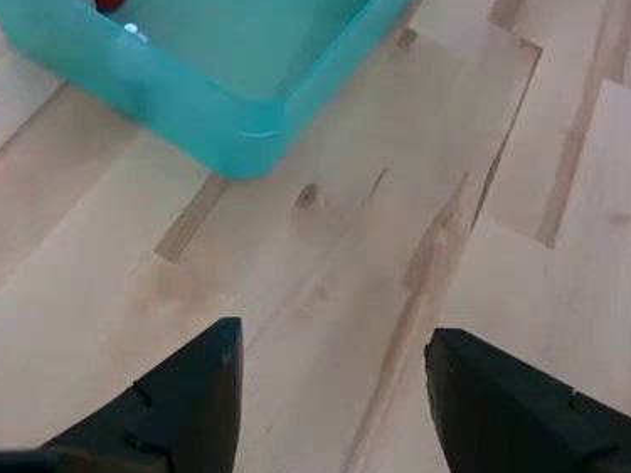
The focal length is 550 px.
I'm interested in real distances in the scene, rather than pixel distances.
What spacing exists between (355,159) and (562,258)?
12.1 centimetres

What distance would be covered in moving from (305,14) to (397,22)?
6.2cm

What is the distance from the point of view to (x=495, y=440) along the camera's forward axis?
0.08 m

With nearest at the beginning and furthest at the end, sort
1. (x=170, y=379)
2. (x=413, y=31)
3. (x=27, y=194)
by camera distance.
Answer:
(x=170, y=379), (x=27, y=194), (x=413, y=31)

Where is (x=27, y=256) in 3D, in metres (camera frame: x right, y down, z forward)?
(-0.127, 0.009, 0.234)

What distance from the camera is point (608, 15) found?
0.41m

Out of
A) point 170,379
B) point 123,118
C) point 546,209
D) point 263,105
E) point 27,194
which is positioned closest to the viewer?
point 170,379

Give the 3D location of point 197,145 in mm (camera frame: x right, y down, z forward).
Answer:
(-58, -44, 265)

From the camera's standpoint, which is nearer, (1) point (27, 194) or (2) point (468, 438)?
(2) point (468, 438)

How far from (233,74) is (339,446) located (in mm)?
207

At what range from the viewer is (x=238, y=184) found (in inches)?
10.81

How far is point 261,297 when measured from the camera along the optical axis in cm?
24.7

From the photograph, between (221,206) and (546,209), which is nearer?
(221,206)

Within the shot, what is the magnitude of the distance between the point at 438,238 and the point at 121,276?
6.16 inches

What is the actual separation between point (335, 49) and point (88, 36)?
0.365ft

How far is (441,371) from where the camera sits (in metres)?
0.10

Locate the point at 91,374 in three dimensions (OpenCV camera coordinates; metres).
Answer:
(-0.091, 0.056, 0.215)

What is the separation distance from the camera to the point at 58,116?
272mm

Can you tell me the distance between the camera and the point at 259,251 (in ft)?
0.85

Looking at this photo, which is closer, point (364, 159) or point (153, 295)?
point (153, 295)

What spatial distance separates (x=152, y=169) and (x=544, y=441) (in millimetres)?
236

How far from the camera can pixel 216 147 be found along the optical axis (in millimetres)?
255

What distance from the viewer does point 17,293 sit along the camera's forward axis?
0.738 feet
